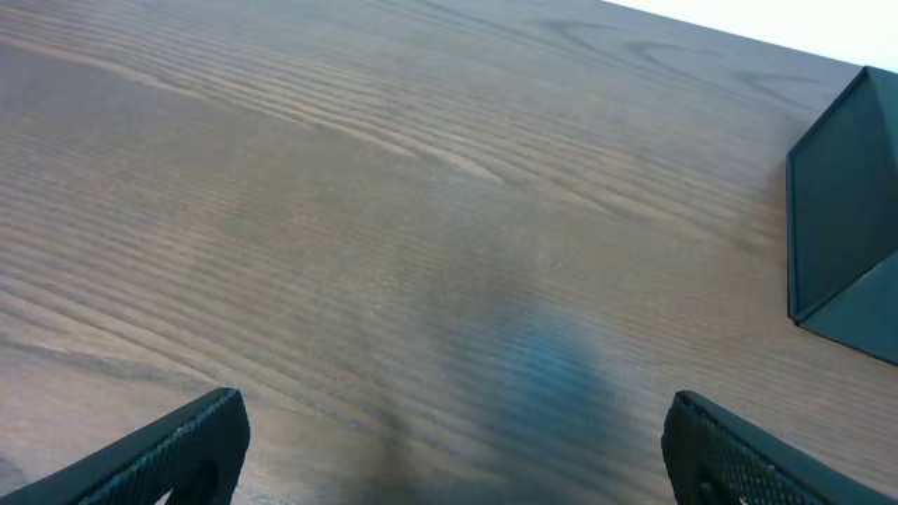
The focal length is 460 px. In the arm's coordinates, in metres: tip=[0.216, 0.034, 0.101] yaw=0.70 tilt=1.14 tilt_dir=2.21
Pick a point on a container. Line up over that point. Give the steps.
Container: pixel (849, 211)
Where the gripper would land: below the image
Offset right in the image ~ 0.238 m
Offset up in the image ~ 0.149 m
Image right, in the arm's axes = (cos(yaw), sin(yaw)) = (cos(0.70), sin(0.70)) = (0.765, 0.644)
Image up, in the arm's axes = (-sin(yaw), cos(yaw)) = (-0.644, 0.765)
Move = offset right * image right + offset up * image up = 0.238 * (0.765, 0.644) + 0.149 * (-0.644, 0.765) = (0.086, 0.267) m
Goal = tip + move = (0.216, 0.034) + (0.086, 0.267) = (0.302, 0.301) m
Length of the move = sqrt(0.086**2 + 0.267**2) = 0.281 m
Lined up to begin with (within 0.02 m)? 0.281 >= 0.02, so no
